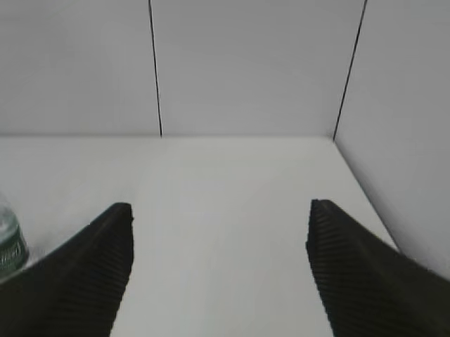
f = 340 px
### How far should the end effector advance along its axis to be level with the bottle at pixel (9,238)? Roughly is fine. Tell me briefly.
Roughly 23 centimetres.

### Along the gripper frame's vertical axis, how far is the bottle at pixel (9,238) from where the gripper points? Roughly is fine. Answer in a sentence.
The bottle at pixel (9,238) is 18 centimetres down.

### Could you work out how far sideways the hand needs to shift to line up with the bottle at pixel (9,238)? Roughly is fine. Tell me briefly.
Just about 24 centimetres to the left.

